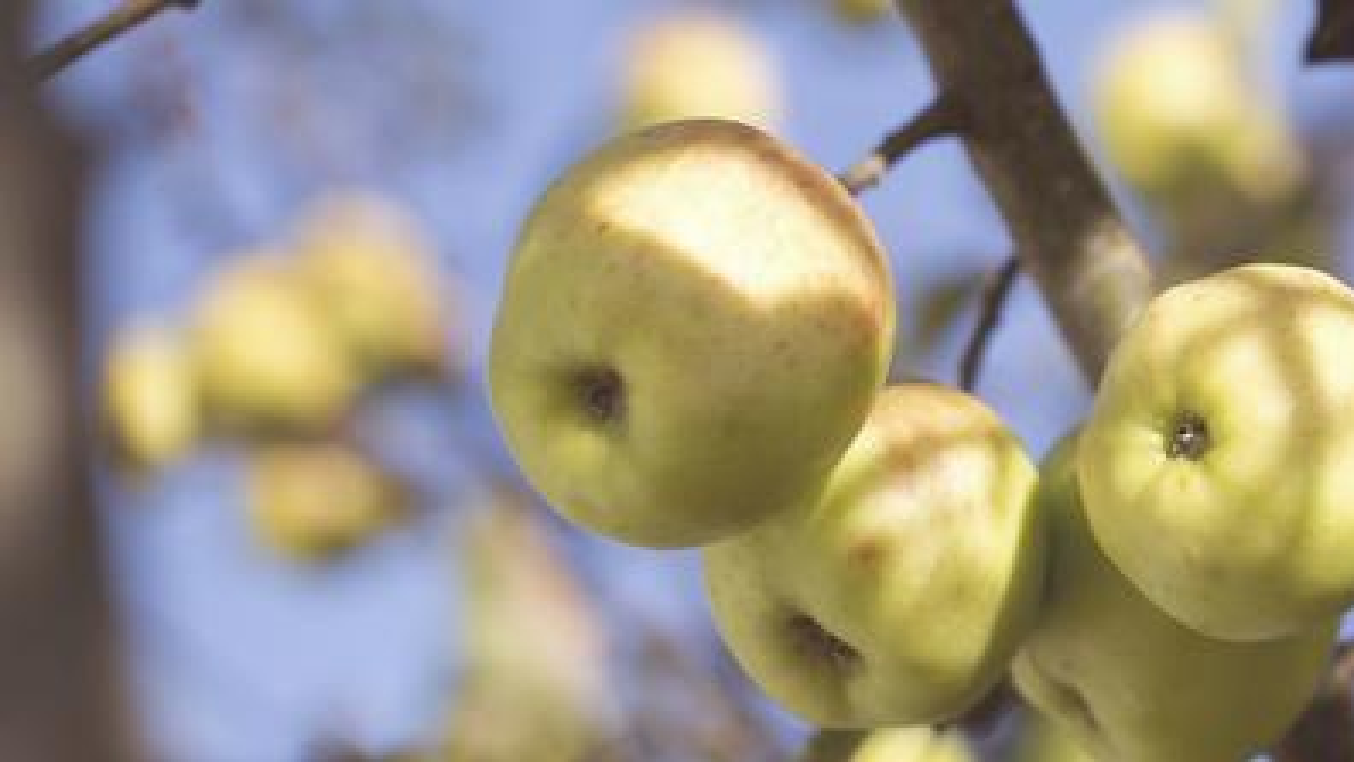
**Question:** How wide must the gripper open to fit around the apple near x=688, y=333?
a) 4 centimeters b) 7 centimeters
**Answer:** b

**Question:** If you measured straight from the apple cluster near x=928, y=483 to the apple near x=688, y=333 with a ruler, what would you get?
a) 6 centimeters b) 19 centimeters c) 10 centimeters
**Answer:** a

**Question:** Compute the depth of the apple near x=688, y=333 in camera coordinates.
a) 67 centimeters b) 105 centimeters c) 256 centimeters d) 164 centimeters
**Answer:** a

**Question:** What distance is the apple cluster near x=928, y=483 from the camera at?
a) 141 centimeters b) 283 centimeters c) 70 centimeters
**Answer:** c

